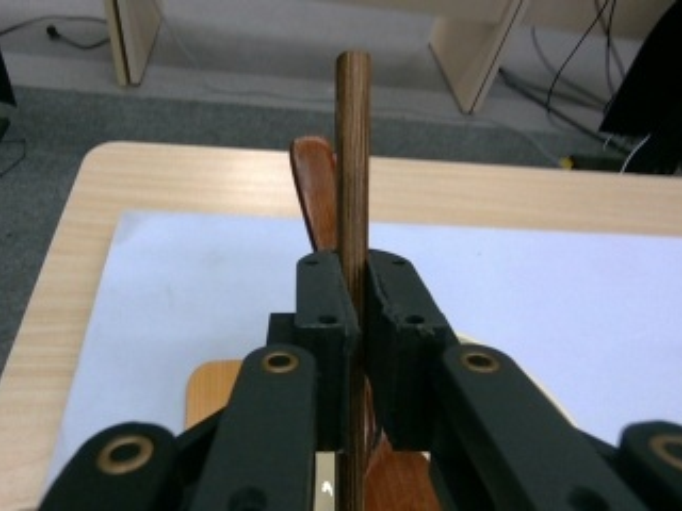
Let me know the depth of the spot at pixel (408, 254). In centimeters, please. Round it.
roughly 30 centimetres
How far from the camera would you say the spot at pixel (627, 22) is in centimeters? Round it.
roughly 150 centimetres
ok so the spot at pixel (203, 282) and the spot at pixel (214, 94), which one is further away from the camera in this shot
the spot at pixel (214, 94)
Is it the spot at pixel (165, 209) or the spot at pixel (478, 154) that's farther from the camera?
the spot at pixel (478, 154)
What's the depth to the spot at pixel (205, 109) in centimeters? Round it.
roughly 148 centimetres
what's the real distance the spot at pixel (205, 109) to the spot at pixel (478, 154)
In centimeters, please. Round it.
roughly 92 centimetres
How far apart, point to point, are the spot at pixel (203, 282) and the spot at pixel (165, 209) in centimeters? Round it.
roughly 8 centimetres
